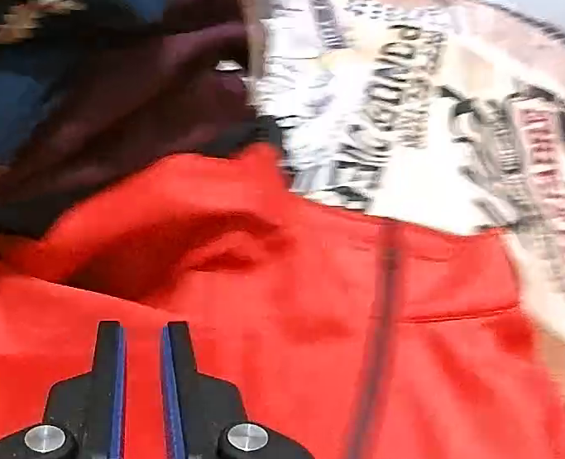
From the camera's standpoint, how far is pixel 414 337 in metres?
0.298

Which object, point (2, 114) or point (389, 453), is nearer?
point (2, 114)

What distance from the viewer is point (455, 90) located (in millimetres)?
533

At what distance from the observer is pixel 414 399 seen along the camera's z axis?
10.87 inches

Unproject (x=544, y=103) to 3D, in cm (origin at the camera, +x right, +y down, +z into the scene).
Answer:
(32.3, -13.9, 53.9)

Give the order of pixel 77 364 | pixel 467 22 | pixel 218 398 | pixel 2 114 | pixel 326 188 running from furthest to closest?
pixel 467 22
pixel 326 188
pixel 77 364
pixel 2 114
pixel 218 398

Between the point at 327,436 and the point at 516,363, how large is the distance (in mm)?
129

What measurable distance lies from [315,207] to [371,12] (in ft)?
1.222

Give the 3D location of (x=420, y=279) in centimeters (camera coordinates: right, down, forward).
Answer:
(9.1, 3.2, 32.2)

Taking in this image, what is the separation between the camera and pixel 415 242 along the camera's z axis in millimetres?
341

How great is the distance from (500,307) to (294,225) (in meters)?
0.150

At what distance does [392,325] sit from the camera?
11.81 inches

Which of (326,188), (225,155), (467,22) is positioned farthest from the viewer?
(467,22)

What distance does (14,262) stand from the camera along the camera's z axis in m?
0.269

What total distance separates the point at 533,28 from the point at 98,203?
2.000ft

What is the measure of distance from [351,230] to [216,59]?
0.145 metres

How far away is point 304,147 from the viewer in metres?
0.429

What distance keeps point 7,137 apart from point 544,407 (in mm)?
331

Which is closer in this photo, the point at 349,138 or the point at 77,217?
the point at 77,217

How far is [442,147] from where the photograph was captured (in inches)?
17.53

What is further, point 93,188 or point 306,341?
point 306,341

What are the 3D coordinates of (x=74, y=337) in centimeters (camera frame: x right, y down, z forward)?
(-11.1, 6.0, 25.7)

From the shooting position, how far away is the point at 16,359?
24.7 centimetres
